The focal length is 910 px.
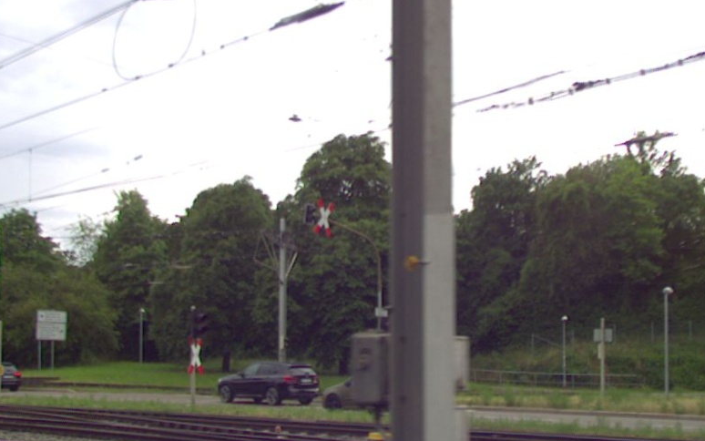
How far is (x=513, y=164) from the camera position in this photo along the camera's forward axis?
66396mm

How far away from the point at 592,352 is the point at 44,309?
120 ft

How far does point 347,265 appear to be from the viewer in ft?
171

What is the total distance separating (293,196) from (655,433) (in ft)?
136

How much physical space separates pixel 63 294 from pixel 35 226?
62.4 ft

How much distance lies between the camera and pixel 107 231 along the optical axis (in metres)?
77.0

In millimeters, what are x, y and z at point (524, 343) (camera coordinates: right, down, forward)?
(11202, 7798, 58653)

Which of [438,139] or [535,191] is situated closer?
[438,139]

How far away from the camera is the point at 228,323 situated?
55280 millimetres

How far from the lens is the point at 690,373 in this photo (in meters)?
54.5

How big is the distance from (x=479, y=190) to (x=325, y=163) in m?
13.8

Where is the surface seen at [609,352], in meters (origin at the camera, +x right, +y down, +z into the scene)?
(16.11, 7.96, 56.08)

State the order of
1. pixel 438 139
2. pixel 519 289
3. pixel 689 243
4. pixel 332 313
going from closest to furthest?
pixel 438 139 < pixel 332 313 < pixel 689 243 < pixel 519 289

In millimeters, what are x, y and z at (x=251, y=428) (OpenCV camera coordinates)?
(-2478, 4956, 21940)

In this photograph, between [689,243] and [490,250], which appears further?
[490,250]

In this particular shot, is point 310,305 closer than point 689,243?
Yes

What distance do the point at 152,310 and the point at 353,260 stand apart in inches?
901

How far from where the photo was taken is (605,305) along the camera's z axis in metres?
59.5

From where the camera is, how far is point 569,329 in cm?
5825

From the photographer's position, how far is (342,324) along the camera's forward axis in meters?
52.7

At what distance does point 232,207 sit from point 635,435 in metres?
41.6

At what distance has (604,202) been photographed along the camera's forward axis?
192 ft

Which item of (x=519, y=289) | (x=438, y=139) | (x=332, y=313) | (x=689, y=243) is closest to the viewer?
(x=438, y=139)
